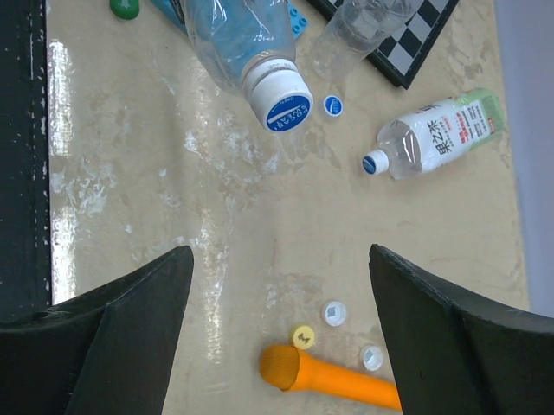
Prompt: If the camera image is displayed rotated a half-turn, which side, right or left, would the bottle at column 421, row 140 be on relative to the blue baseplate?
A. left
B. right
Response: A

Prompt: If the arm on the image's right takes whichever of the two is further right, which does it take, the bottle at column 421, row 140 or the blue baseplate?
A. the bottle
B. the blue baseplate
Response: A

